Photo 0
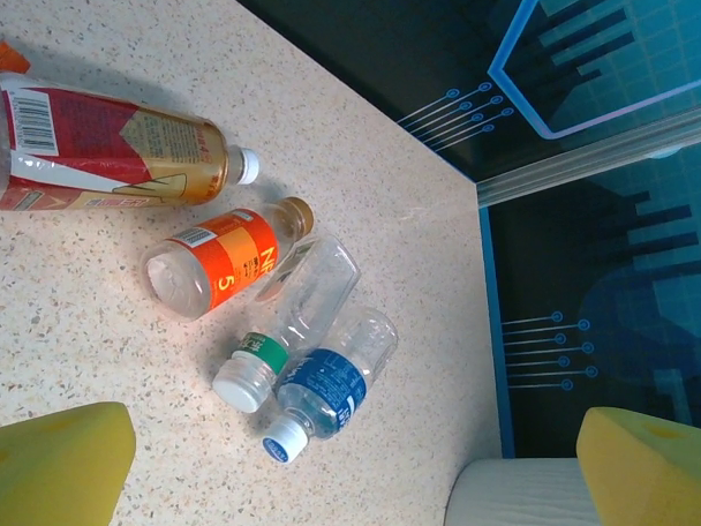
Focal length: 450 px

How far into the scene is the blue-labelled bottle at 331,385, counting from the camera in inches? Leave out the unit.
14.2
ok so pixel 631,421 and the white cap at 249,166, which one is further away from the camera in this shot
white cap at 249,166
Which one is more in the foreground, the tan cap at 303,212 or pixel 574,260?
tan cap at 303,212
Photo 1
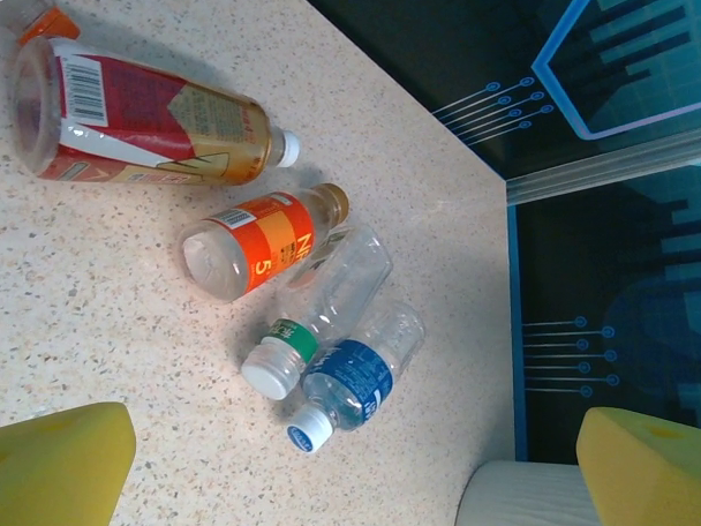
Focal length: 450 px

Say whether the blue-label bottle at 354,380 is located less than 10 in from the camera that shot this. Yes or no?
No.
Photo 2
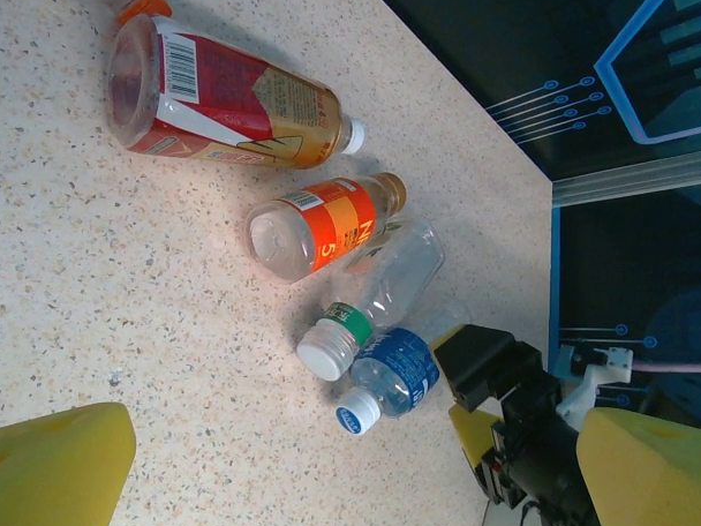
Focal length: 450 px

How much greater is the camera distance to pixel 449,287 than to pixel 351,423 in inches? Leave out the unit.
7.0
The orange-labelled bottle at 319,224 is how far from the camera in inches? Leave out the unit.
11.7
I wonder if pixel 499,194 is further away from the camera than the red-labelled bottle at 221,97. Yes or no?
Yes.
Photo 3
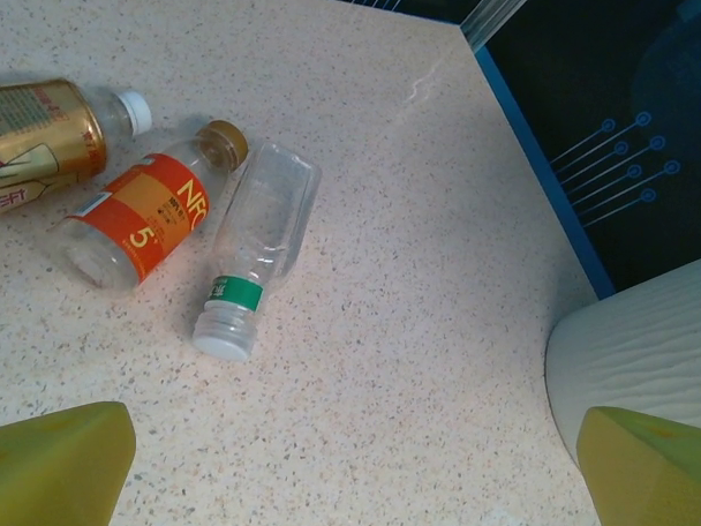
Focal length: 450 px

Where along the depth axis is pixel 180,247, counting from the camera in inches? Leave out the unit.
13.3
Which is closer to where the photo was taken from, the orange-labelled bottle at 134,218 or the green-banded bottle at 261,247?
orange-labelled bottle
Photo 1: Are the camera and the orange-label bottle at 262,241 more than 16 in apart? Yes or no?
No.
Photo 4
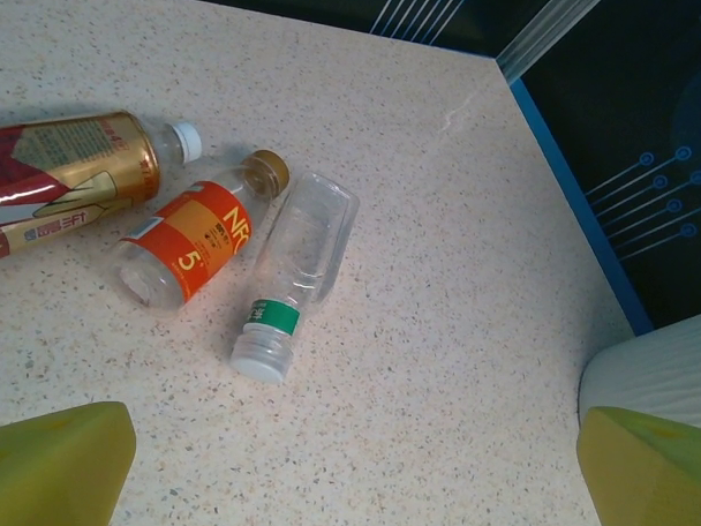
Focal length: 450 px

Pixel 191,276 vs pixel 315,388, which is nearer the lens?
pixel 191,276
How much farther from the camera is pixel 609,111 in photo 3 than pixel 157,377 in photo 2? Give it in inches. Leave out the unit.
13.4
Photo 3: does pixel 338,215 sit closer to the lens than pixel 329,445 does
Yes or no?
No.
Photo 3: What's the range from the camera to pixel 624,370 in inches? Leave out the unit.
16.0
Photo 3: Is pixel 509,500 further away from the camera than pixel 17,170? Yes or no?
Yes.
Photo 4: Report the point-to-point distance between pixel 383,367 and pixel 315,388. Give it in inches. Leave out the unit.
2.6
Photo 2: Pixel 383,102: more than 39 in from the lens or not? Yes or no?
No.
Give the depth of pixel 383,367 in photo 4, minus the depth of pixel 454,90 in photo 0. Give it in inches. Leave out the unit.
-8.9
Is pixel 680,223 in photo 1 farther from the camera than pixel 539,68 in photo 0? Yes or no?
Yes.
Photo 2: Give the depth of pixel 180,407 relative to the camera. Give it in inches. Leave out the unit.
11.2
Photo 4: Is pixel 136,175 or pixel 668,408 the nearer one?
pixel 136,175
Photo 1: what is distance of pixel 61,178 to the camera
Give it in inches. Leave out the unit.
9.8
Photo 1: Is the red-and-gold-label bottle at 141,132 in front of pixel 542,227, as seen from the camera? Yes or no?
Yes.
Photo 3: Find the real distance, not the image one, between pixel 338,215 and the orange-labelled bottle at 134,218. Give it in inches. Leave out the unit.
8.0
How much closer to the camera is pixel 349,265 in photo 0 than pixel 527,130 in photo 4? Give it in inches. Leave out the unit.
10.3
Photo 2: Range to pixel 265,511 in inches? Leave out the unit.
12.6
